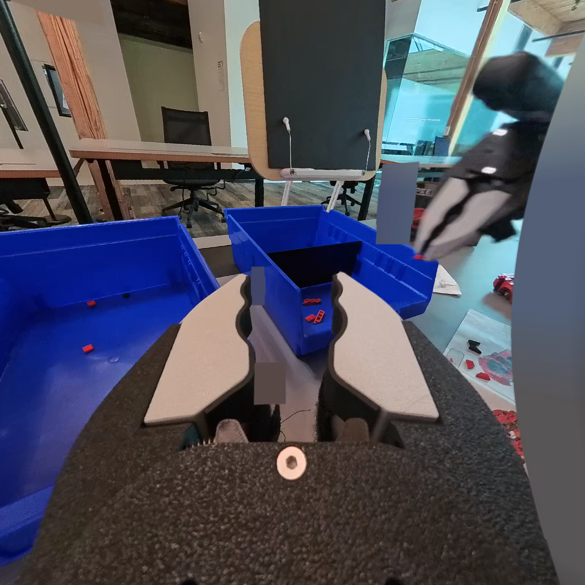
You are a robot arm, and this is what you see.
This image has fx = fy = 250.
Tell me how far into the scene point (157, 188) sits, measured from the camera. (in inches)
147.3 inches
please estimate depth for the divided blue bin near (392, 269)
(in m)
0.378 metres
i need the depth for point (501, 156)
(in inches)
9.6 inches
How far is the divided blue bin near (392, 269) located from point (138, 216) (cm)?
300.4 centimetres
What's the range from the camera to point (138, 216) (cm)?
264.4 centimetres
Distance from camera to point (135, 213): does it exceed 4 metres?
no
